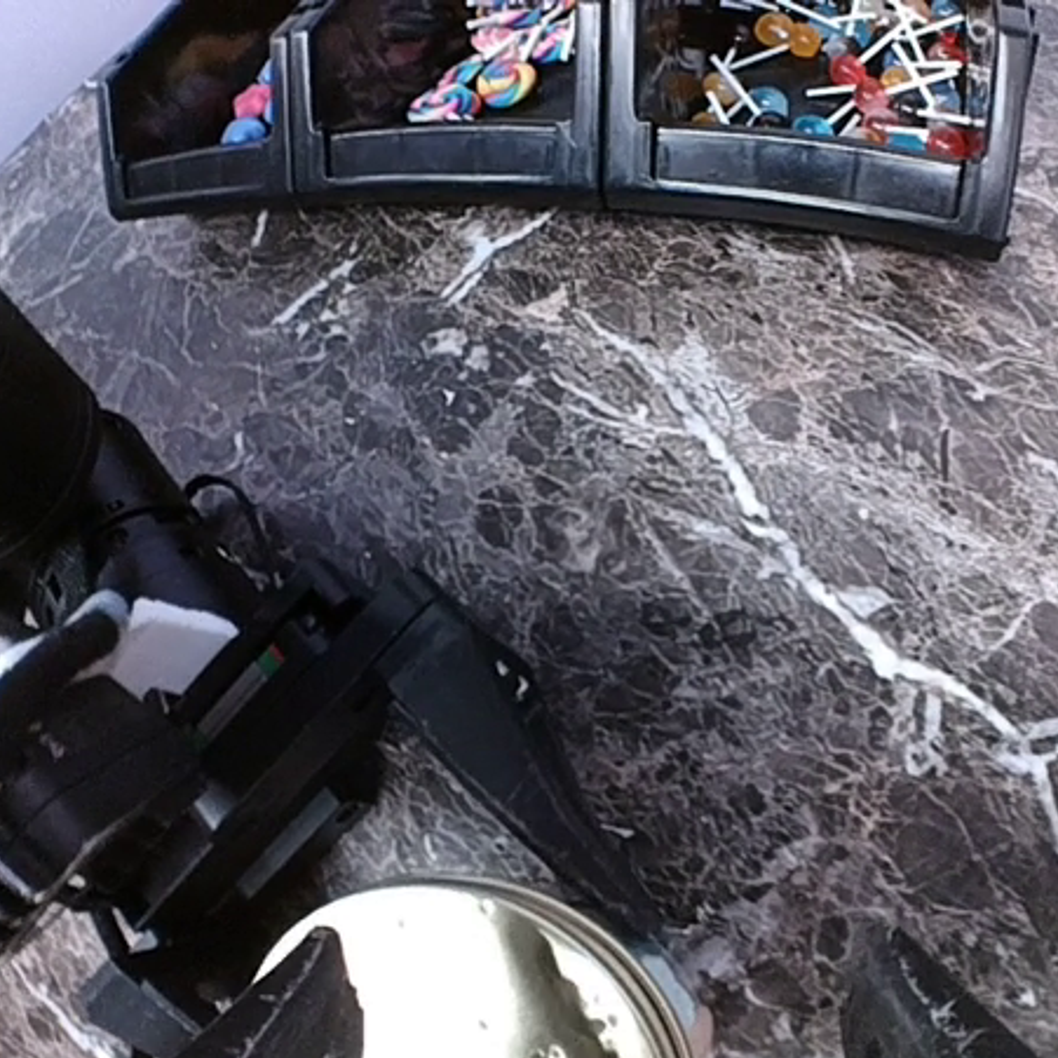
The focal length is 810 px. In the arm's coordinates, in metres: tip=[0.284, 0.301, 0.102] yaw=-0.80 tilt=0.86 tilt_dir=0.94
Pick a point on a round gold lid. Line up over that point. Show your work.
Round gold lid: at (510, 1014)
Spot straight below the gripper: (635, 955)
Error right in the image ≈ -0.021 m
Error up in the image ≈ -0.010 m
Image right, in the arm's axes = (cos(yaw), sin(yaw)) = (cos(-0.80), sin(-0.80)) = (0.697, -0.717)
Image up, in the arm's axes = (-sin(yaw), cos(yaw)) = (0.717, 0.697)
Move = error right × image right + error up × image up = -0.021 × (0.697, -0.717) + (-0.010) × (0.717, 0.697) = (-0.022, 0.008) m
Goal = tip + move = (0.284, 0.301) + (-0.022, 0.008) = (0.262, 0.309) m
Length of the move = √((-0.022)² + 0.008²) = 0.023 m
Already lined up (within 0.02 m)? 0.023 ≥ 0.02, so no
